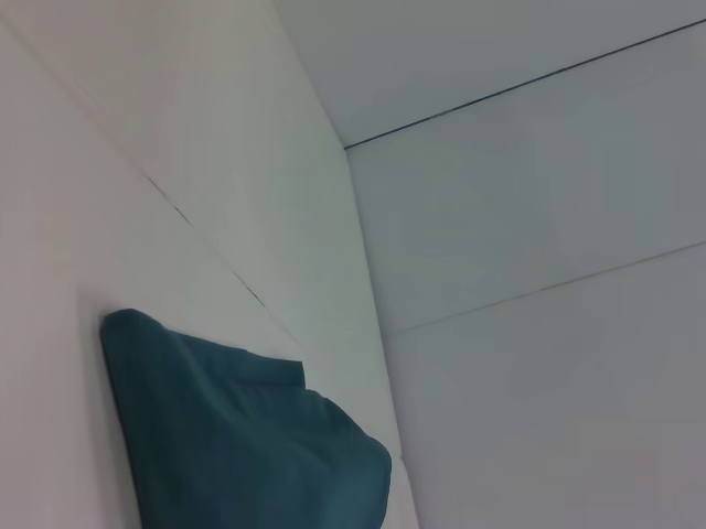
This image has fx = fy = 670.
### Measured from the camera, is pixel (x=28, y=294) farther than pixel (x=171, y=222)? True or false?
False.

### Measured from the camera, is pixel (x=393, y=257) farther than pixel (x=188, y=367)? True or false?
True.

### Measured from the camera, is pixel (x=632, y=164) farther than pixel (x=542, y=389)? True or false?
True.

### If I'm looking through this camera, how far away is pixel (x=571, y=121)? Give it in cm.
The camera depth at pixel (x=571, y=121) is 109.9 cm.

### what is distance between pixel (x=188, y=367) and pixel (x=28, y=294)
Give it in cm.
A string stretched from pixel (x=188, y=367) to pixel (x=28, y=294) would measure 8.0 cm.

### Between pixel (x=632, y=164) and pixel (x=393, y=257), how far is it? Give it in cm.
The segment joining pixel (x=393, y=257) and pixel (x=632, y=164) has a length of 38.9 cm.

